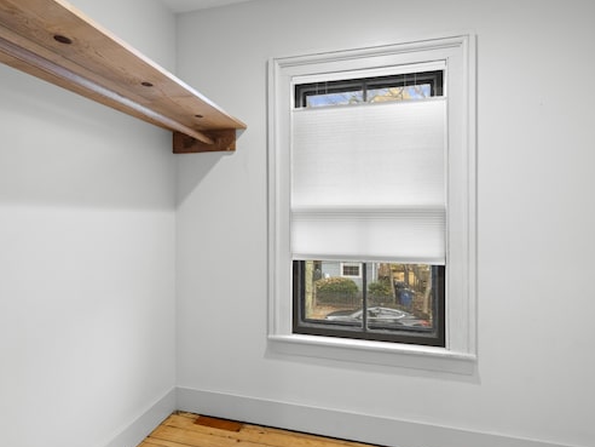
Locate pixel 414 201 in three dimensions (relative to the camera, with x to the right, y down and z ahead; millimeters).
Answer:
(645, -121, 2110)

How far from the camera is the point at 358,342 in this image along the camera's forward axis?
2.19 metres

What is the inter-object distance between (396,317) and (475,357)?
0.45 metres

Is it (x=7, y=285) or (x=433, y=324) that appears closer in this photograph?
(x=7, y=285)

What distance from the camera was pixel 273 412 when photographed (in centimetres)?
229

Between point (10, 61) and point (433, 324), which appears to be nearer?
point (10, 61)

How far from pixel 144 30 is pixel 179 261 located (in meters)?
1.40

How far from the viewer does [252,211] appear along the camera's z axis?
7.66 feet

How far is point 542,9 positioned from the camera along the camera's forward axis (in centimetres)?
189

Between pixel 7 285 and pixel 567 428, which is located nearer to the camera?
pixel 7 285

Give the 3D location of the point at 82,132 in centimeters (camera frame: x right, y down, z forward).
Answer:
(-99, -42, 170)

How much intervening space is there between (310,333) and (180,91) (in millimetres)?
1546

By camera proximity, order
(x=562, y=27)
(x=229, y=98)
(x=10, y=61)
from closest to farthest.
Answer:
(x=10, y=61), (x=562, y=27), (x=229, y=98)

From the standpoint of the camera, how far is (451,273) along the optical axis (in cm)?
203

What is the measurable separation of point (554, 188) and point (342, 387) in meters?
1.53

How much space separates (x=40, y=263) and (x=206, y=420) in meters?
1.44

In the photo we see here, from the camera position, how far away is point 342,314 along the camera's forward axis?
2.34 meters

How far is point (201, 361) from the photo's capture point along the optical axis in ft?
7.97

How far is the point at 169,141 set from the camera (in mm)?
2379

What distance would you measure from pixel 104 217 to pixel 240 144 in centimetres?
90

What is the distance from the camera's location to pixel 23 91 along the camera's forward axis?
142 centimetres

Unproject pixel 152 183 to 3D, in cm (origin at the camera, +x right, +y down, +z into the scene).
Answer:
(-86, -24, 222)

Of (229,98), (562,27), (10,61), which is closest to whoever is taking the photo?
(10,61)
